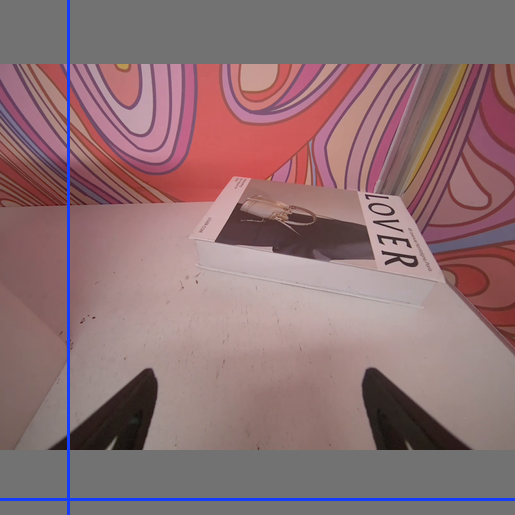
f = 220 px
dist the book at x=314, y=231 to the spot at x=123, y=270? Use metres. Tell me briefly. About 0.239 m apart.
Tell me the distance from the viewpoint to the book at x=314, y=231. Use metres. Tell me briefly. Roughly 0.263 m from the viewpoint.
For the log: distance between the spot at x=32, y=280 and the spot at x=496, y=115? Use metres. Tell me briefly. ~0.569 m
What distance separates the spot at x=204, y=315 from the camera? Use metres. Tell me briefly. I'd estimate 0.225 m.
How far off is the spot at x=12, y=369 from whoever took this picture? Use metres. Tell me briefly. It's roughly 0.151 m from the lens.
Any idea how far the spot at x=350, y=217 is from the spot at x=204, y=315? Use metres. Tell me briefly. About 0.216 m.
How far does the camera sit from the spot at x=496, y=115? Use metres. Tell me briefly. It's 0.245 m away.
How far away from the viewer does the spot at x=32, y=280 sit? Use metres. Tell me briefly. Looks like 0.258 m.
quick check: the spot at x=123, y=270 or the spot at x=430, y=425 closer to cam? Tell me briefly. It's the spot at x=430, y=425.
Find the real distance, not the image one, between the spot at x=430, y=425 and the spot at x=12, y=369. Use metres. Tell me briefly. ~0.237 m
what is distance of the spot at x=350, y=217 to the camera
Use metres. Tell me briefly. Close to 0.286 m.
